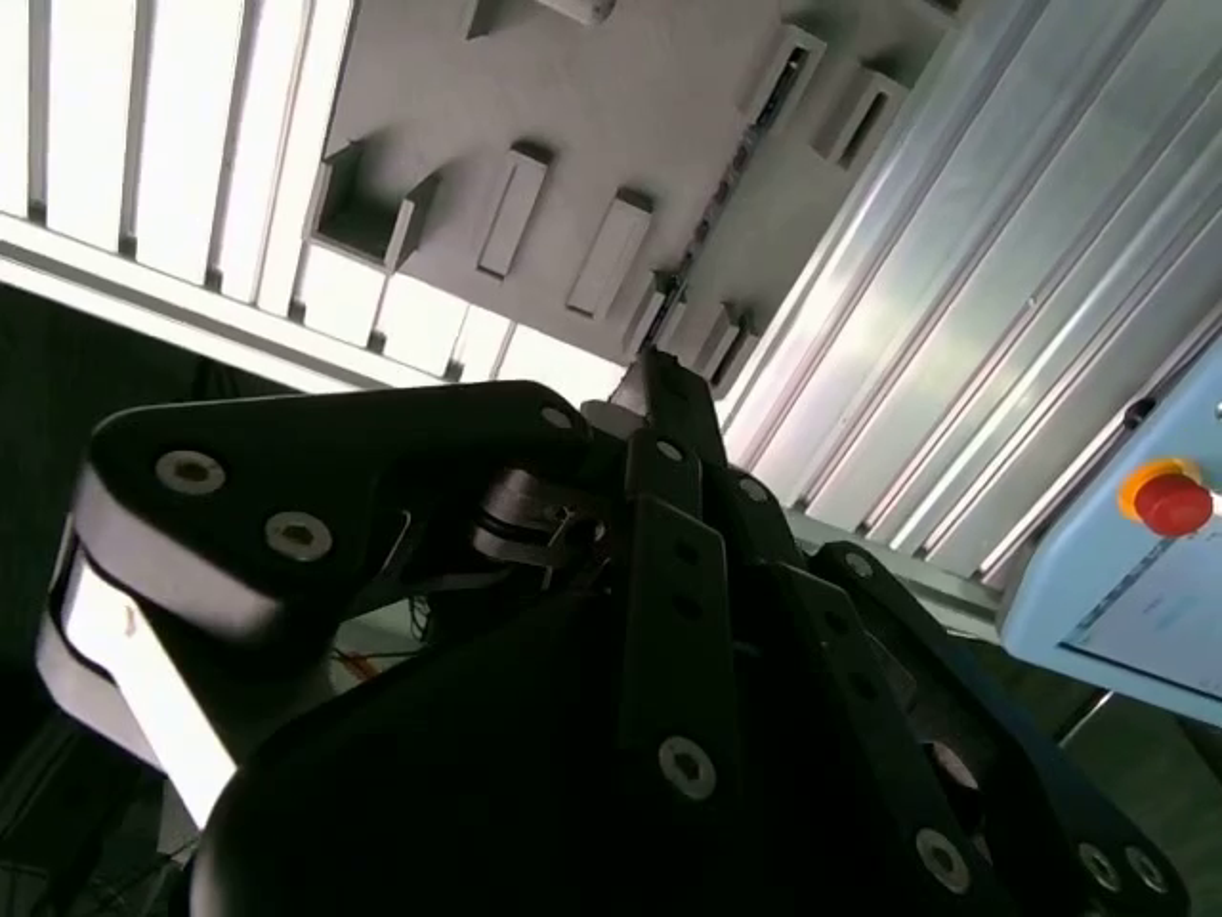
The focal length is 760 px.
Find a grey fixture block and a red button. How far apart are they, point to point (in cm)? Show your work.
Grey fixture block: at (625, 224), depth: about 31.9 cm
Red button: at (1173, 505), depth: about 34.3 cm
Difference in the image plane: about 27.9 cm
Depth difference = 34.3 - 31.9 = 2.4 cm
Distance = sqrt(difference in the image plane^2 + depth difference^2) = sqrt(27.9^2 + 2.4^2) = 28.0 cm
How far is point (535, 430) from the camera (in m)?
0.11
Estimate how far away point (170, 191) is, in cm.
33.5
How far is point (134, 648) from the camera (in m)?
0.08
